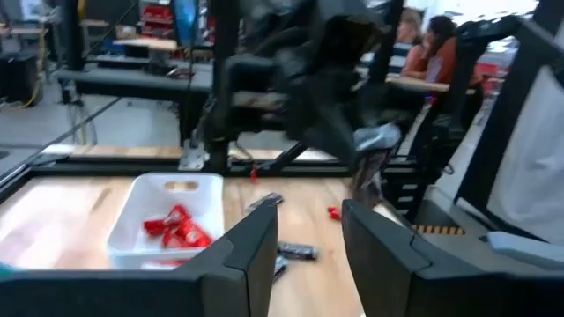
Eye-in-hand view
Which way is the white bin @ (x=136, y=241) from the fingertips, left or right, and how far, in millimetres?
233 mm left, more or less.
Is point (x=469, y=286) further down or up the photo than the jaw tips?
In the photo, point (x=469, y=286) appears further down.
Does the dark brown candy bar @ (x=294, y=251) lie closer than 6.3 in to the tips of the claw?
No.
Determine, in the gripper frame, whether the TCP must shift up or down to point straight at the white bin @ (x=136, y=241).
The gripper should go down.
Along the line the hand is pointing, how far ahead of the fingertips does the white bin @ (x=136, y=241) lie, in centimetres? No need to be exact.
The white bin @ (x=136, y=241) is 26 cm ahead.
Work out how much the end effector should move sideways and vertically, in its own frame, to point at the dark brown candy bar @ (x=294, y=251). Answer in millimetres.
You'd move 5 mm right and 231 mm down.
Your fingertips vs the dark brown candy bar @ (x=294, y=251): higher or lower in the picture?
The fingertips are higher in the picture.
